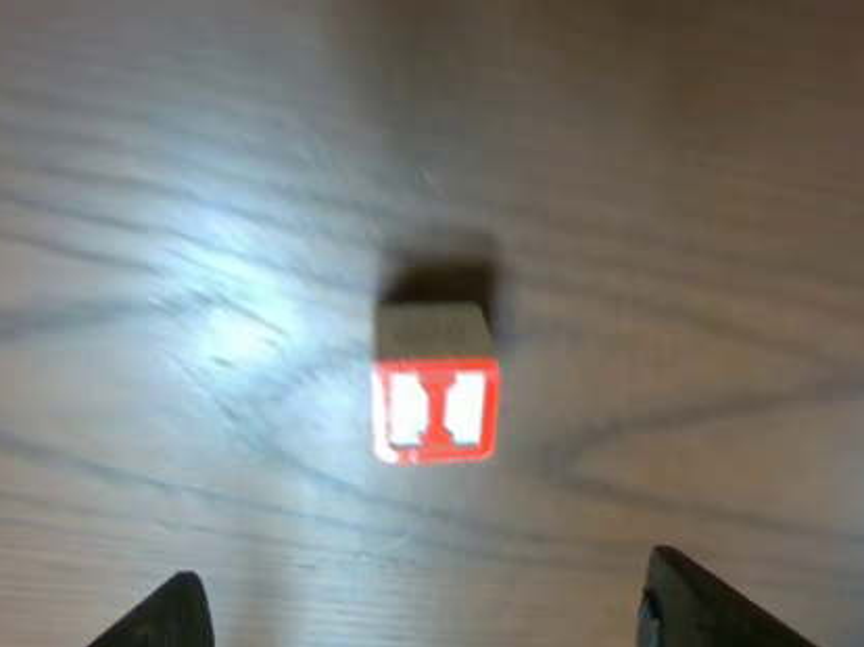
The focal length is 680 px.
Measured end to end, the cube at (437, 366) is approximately 4.1 centimeters.
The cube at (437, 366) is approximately 2.9 centimeters in width.
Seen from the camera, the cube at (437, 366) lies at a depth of 15.6 centimeters.
